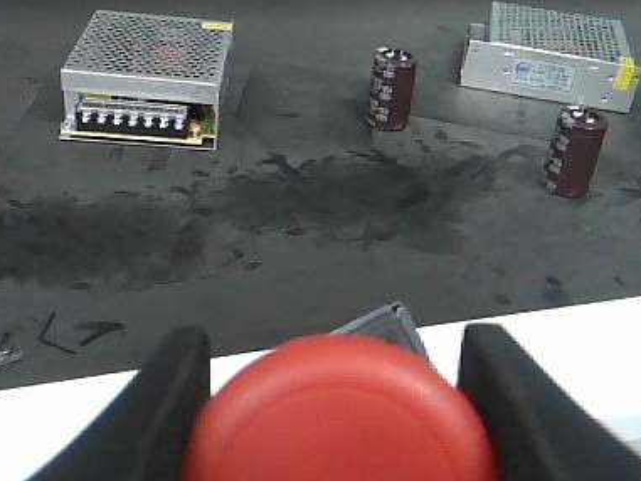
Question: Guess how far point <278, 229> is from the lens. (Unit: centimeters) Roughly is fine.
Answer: Roughly 46 cm

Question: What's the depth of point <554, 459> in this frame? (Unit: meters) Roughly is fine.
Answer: Roughly 0.08 m

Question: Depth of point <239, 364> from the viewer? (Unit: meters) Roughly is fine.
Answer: Roughly 0.34 m

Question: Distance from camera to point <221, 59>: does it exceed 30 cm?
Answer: Yes

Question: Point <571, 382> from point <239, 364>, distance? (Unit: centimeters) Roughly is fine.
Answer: Roughly 14 cm

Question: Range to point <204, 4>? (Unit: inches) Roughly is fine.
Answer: Roughly 29 in

